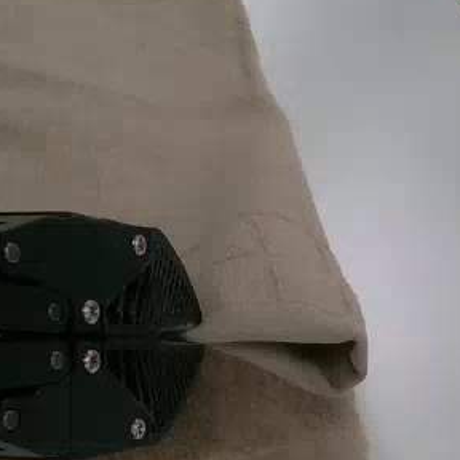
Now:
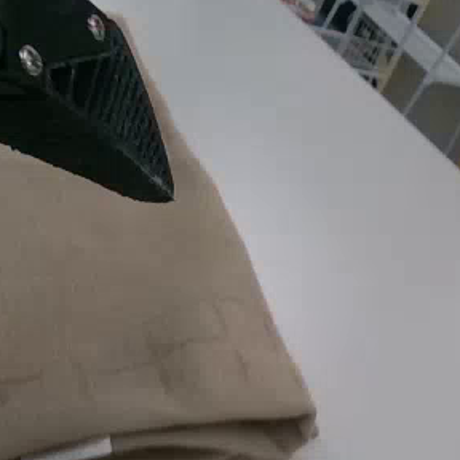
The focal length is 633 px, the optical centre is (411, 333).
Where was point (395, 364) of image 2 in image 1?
out of view
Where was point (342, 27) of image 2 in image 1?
out of view
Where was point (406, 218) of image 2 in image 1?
out of view
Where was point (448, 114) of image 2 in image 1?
out of view
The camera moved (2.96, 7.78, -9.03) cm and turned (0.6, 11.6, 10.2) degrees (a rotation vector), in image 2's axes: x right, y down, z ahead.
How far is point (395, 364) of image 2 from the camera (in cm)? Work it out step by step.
Match in image 1: out of view, so can't triangulate
Depth ≈ 40.8 cm
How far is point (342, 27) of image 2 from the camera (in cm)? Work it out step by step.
Match in image 1: out of view, so can't triangulate
Depth ≈ 244.3 cm
